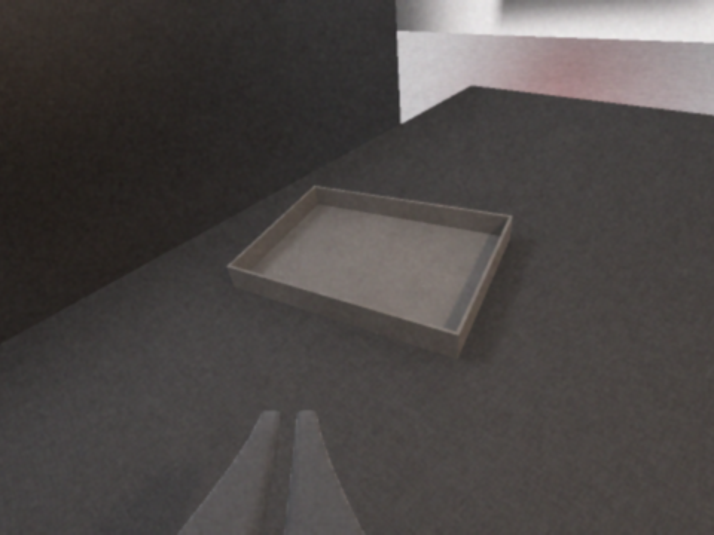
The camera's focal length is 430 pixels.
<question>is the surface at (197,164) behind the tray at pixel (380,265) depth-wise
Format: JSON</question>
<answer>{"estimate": true}</answer>
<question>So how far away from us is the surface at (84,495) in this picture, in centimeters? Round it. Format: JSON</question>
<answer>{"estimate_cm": 24}</answer>
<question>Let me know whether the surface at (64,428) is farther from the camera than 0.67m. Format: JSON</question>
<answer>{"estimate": false}</answer>
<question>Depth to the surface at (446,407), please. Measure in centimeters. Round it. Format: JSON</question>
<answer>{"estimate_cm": 27}</answer>
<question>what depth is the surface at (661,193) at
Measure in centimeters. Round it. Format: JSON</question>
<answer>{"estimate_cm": 42}</answer>
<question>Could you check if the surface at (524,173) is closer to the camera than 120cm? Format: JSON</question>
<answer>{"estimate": true}</answer>
